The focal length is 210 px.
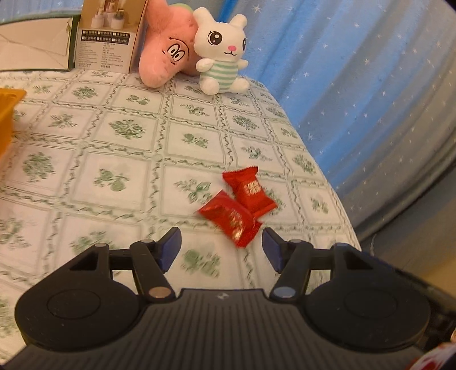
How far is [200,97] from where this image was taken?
1.310 feet

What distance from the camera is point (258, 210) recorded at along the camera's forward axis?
0.25m

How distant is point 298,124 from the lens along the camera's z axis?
0.77 metres

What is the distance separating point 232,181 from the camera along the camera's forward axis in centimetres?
25.9

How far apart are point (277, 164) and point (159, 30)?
0.35 meters

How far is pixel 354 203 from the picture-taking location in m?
0.95

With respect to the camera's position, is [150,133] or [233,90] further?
[233,90]

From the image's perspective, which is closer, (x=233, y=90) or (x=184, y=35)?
(x=184, y=35)

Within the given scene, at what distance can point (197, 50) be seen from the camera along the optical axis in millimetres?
359

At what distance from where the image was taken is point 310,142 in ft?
2.58

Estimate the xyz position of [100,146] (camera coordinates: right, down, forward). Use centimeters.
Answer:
(-15.3, -4.1, 23.3)

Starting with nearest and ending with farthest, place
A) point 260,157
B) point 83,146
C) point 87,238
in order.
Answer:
point 87,238 → point 83,146 → point 260,157

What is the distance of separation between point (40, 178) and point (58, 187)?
0.100ft

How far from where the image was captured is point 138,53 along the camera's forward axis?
372 millimetres

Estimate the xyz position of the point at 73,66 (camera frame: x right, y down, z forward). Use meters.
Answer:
(-0.318, -0.245, 0.324)

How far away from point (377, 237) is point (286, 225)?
1.08 metres

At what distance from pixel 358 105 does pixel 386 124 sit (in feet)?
0.74
